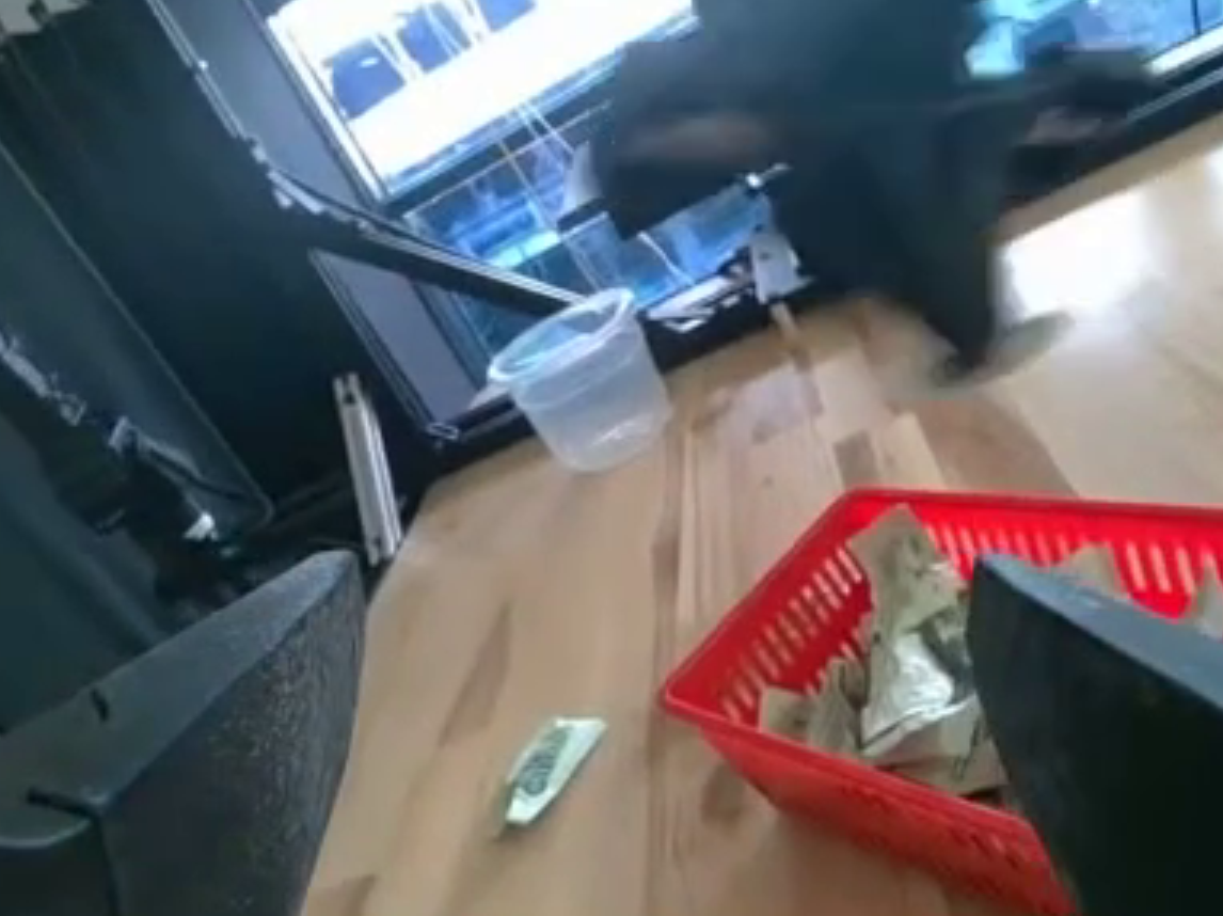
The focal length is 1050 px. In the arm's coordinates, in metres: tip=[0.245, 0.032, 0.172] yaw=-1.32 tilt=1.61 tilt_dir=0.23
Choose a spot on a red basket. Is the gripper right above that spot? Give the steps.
Red basket: at (789, 626)
Going straight down, the gripper lands: below the picture
Offset right in the picture ≈ -0.010 m
Offset up in the picture ≈ 0.223 m
Picture right, in the arm's axes = (cos(yaw), sin(yaw)) = (cos(-1.32), sin(-1.32)) = (0.248, -0.969)
Picture up, in the arm's axes = (-sin(yaw), cos(yaw)) = (0.969, 0.248)
Move = offset right · picture right + offset up · picture up = -0.010 · (0.248, -0.969) + 0.223 · (0.969, 0.248) = (0.214, 0.065) m
Goal = tip + move = (0.245, 0.032) + (0.214, 0.065) = (0.459, 0.097) m
Length of the move = √(0.214² + 0.065²) = 0.224 m
Lined up (within 0.02 m)? 0.224 ≥ 0.02, so no
